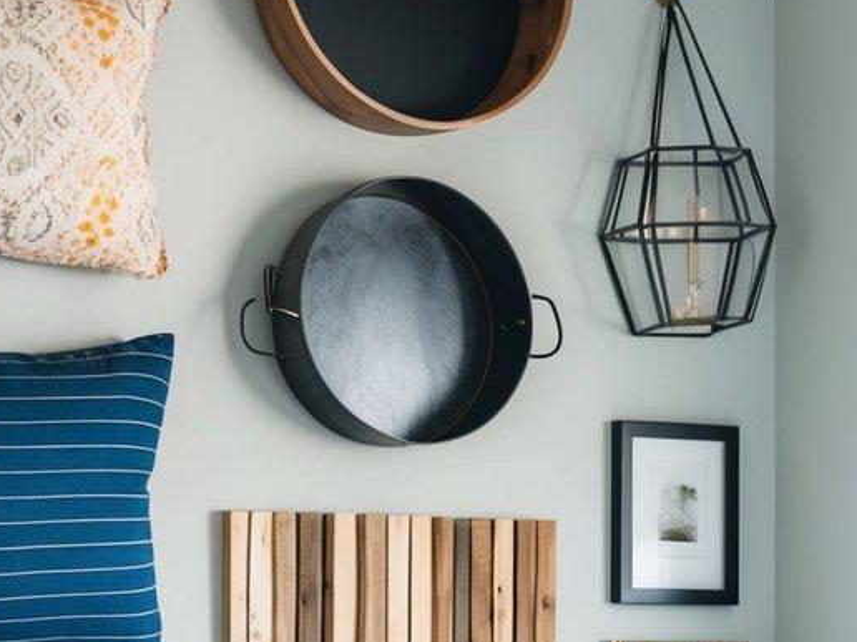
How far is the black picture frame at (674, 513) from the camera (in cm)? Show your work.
Opposite edges: (674, 422), (674, 605)
Physical size ≈ 34.2 cm
Apparent size = 605 - 422 = 183 px
Focal length ≈ 2150 px
Distance = focal length · physical size / apparent size = 2150 · 34.2 / 183 = 401.8 cm
